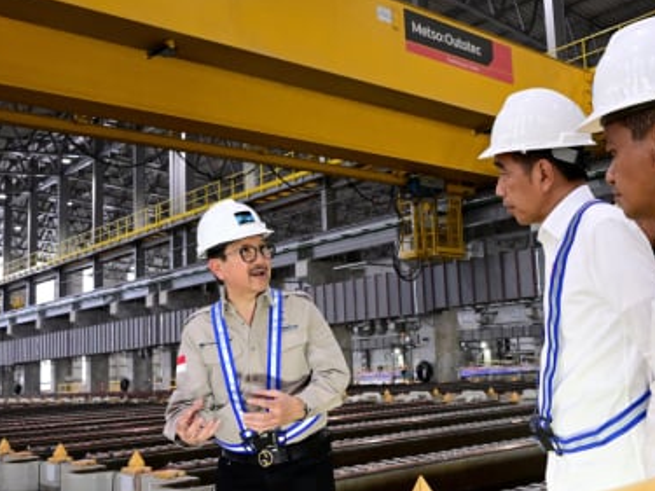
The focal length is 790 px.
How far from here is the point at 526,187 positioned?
2145 millimetres

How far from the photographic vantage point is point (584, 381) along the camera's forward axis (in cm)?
183

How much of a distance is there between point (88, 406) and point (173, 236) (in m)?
7.05

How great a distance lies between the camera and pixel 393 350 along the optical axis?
2755cm

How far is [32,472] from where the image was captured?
542 centimetres

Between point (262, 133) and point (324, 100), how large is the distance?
2.39 ft

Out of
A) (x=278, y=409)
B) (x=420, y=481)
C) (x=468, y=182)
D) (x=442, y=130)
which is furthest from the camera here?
(x=468, y=182)

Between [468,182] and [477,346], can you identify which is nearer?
[468,182]

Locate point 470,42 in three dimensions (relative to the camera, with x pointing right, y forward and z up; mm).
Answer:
(1484, 8031, 2099)

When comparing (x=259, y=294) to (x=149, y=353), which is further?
(x=149, y=353)

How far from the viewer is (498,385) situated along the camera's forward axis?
42.7 ft

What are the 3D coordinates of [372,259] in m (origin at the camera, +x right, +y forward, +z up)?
(1.19, 20.40, -0.36)

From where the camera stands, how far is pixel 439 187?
36.2 ft

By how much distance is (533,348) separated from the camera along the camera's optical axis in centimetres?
2796

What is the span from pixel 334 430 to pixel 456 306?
721 centimetres

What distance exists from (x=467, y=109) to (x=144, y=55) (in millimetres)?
3241

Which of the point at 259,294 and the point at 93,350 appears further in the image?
the point at 93,350

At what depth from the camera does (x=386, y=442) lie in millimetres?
6321

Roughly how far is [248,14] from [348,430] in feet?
12.8

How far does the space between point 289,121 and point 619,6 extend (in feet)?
53.7

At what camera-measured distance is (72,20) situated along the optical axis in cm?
570

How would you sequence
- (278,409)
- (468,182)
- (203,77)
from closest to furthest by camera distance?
(278,409), (203,77), (468,182)

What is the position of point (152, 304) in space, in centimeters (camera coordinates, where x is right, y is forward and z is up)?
(-464, 2155, -158)
